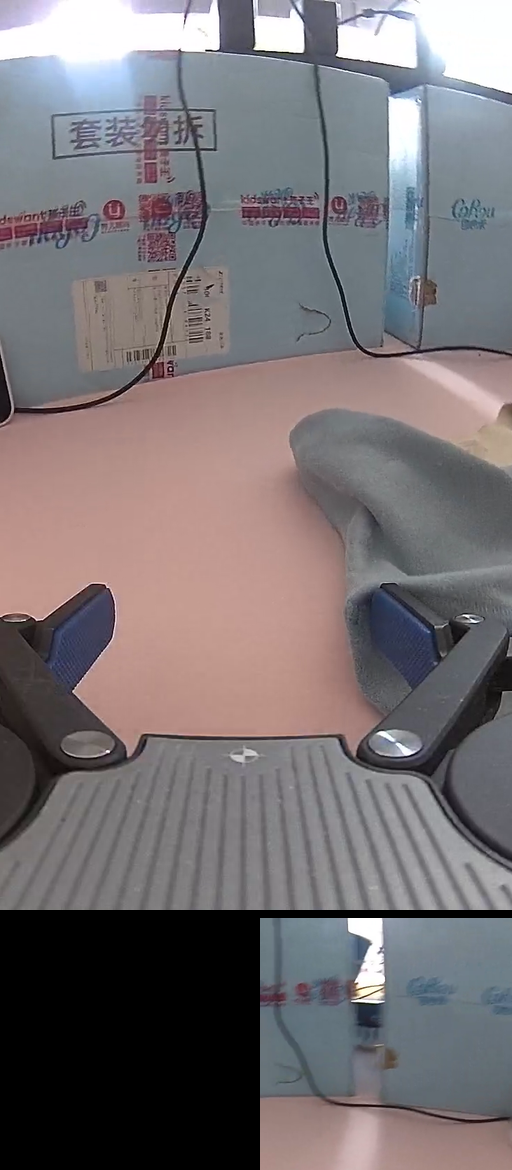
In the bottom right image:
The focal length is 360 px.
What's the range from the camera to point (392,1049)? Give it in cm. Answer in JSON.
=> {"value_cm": 44}
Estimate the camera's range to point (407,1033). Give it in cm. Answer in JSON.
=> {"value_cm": 43}
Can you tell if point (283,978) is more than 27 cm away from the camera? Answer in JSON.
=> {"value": true}
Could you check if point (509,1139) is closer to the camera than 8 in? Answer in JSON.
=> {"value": false}
